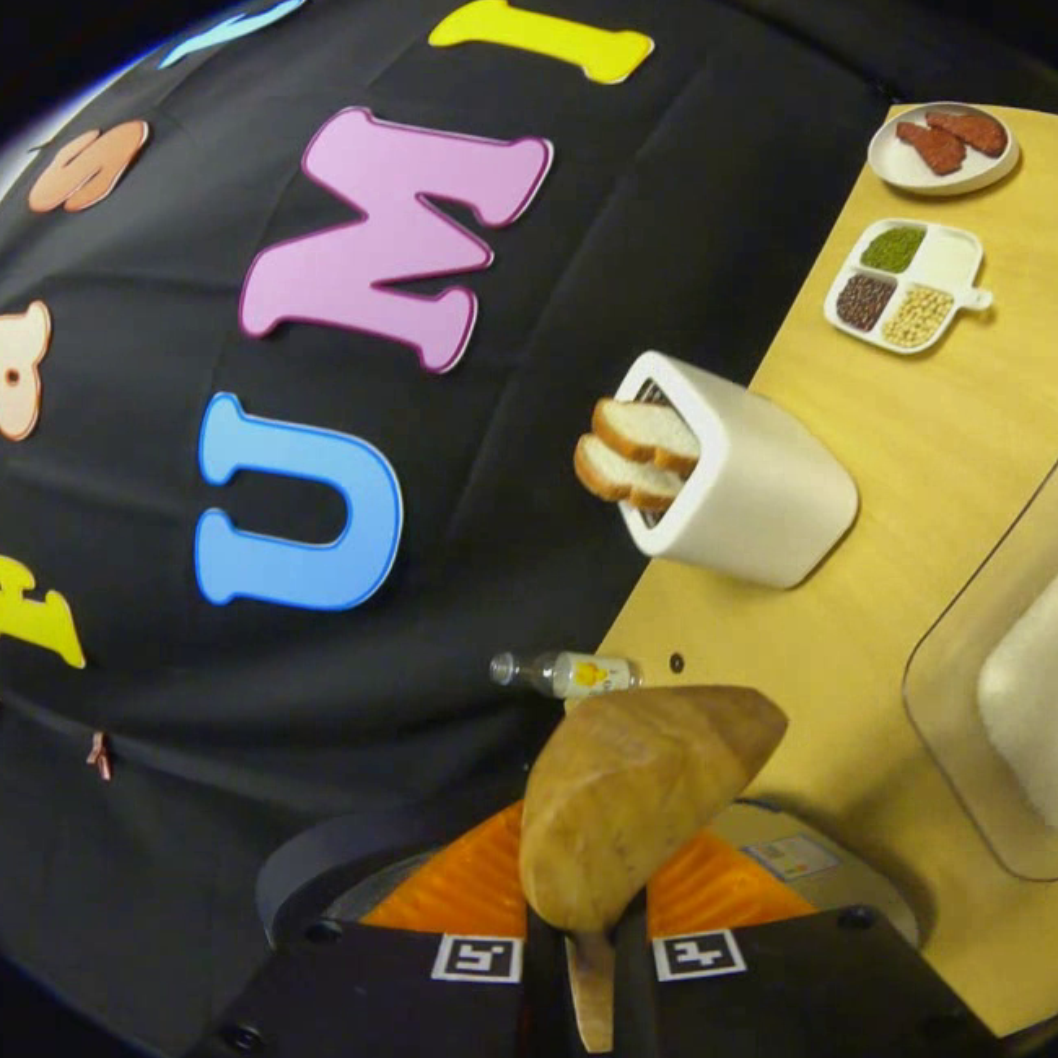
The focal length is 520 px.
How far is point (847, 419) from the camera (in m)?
0.438
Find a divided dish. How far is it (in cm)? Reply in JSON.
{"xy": [902, 284], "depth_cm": 35.5}
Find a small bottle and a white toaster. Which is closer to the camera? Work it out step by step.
Small bottle: pixel (568, 673), depth ~ 61.3 cm
White toaster: pixel (747, 487), depth ~ 35.6 cm
Depths: 35.6 < 61.3
Closer: white toaster
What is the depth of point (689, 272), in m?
0.572
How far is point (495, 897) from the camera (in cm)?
8.1
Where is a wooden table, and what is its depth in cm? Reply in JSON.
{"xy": [967, 471], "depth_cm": 31.0}
